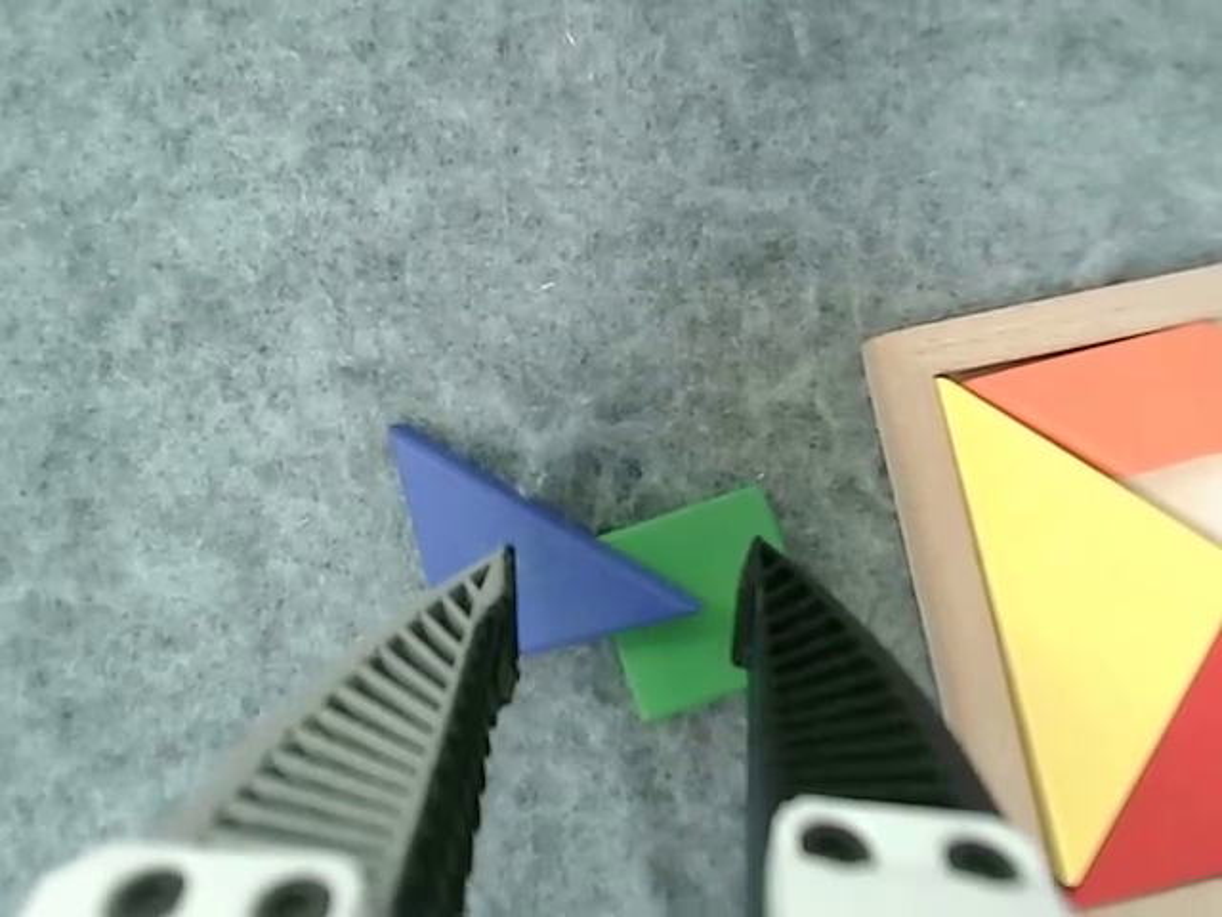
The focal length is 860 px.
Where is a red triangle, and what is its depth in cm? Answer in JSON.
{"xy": [1165, 841], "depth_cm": 15.9}
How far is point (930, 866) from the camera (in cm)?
7.3
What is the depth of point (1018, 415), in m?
0.166
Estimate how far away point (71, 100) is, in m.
0.180
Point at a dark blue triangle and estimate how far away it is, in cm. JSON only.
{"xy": [583, 591], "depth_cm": 15.2}
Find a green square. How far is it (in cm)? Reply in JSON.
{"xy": [676, 660], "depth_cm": 16.0}
